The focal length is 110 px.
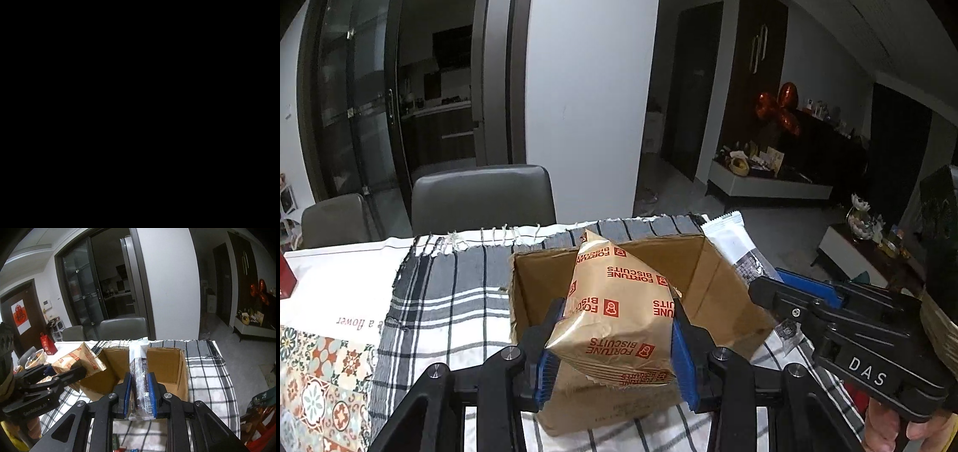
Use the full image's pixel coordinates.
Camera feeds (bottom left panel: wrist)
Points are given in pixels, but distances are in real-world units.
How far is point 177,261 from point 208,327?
1.734m

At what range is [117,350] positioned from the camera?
0.305 m

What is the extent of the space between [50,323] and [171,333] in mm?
2318

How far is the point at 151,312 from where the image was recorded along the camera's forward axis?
129.2cm

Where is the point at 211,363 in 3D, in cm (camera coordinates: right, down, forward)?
(30.2, 7.0, 37.1)

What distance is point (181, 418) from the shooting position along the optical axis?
5.3cm

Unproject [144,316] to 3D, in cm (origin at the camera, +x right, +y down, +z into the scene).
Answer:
(6.3, -44.0, 149.9)

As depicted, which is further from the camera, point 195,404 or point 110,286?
point 110,286

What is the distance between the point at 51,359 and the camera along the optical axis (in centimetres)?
65.5

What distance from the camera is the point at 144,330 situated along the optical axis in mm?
636

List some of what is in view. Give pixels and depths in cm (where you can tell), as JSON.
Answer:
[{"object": "clear bowl", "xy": [35, 360]}, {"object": "red paper bag", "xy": [48, 345], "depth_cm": 66.2}, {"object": "table", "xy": [215, 383], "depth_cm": 29.1}, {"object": "long snack bar", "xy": [140, 374], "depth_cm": 11.7}]

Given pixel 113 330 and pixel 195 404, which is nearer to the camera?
pixel 195 404

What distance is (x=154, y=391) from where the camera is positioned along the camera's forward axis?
0.085 meters

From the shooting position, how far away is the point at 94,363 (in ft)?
0.493

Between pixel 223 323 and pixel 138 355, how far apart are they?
295.0cm

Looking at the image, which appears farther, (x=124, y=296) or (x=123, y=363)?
(x=124, y=296)

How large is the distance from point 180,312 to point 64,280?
207.7cm

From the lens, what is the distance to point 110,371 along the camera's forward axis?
353mm
